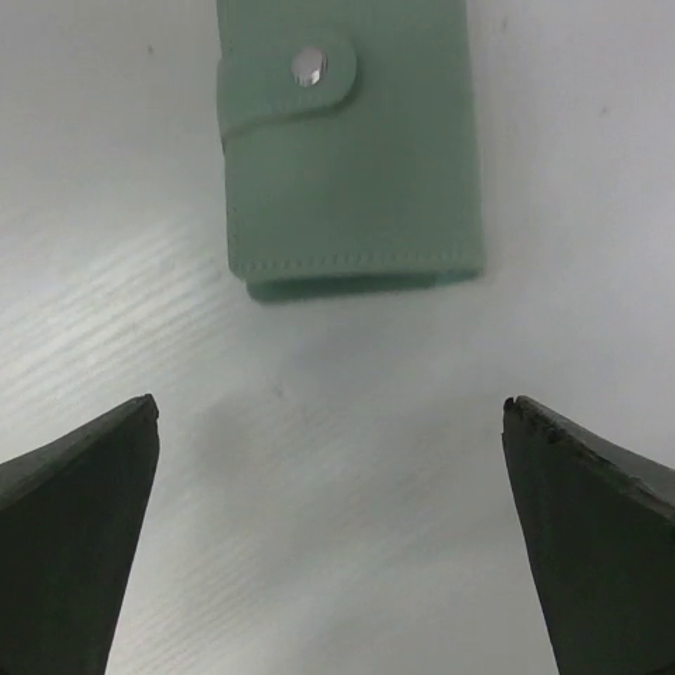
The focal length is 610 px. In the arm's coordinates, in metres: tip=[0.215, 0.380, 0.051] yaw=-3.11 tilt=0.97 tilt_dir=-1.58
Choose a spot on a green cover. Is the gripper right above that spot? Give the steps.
Green cover: pixel (352, 153)
Spot straight below the gripper: (320, 403)
Error right in the picture ≈ 0.006 m
Error up in the picture ≈ 0.066 m
Picture right, in the arm's axes = (cos(yaw), sin(yaw)) = (cos(-3.11), sin(-3.11)) = (-1.000, -0.032)
Picture up, in the arm's axes = (-sin(yaw), cos(yaw)) = (0.032, -1.000)
Move = error right × picture right + error up × picture up = 0.006 × (-1.000, -0.032) + 0.066 × (0.032, -1.000) = (-0.004, -0.066) m
Goal = tip + move = (0.215, 0.380) + (-0.004, -0.066) = (0.211, 0.314) m
Length of the move = √((-0.004)² + (-0.066)²) = 0.066 m
Lined up (within 0.02 m)? 0.066 ≥ 0.02, so no
